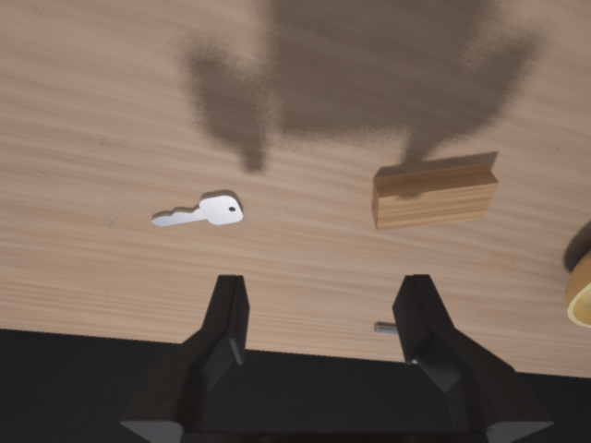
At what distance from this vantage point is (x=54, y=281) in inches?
8.62

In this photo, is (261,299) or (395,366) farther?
(395,366)

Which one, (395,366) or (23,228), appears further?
(395,366)

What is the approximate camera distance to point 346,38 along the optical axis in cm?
10.9

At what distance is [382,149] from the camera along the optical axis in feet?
0.471

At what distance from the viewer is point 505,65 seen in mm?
117

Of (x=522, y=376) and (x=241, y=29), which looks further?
(x=522, y=376)

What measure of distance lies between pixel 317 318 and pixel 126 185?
0.191 m

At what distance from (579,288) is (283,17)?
219 mm

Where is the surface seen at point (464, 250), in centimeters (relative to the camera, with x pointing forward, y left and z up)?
(20.5, -11.3, -1.9)

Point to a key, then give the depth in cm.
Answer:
(207, 209), 16.5 cm

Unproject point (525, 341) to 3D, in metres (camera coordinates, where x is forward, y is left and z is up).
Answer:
(0.328, -0.247, -0.128)

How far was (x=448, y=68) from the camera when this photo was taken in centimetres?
11.7

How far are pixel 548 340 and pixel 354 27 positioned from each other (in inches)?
15.23

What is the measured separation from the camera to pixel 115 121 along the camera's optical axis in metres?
0.130

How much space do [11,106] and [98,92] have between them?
38mm

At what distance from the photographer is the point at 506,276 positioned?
0.230m

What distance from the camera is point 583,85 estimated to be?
12.3 centimetres

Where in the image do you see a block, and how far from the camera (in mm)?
(432, 197), 147 mm
